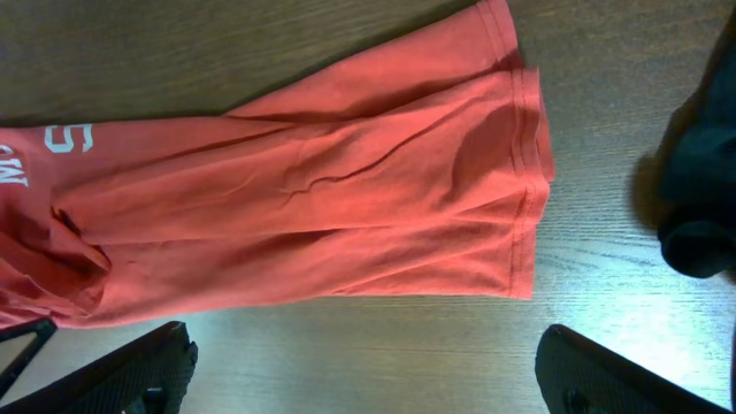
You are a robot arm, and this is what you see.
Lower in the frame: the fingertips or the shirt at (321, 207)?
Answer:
In the frame, the fingertips appear lower than the shirt at (321, 207).
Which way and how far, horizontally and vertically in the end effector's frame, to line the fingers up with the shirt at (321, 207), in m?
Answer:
You'd move 0.032m left and 0.040m down.
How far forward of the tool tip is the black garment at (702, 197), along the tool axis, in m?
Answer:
Around 0.133m to go.
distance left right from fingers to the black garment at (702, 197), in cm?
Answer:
It comes to 20.1cm right.
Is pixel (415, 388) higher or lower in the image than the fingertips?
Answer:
Pixel (415, 388) is lower in the image.
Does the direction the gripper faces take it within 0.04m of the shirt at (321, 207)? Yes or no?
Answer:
no
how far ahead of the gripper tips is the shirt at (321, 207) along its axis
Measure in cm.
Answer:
Estimated 16.9cm.
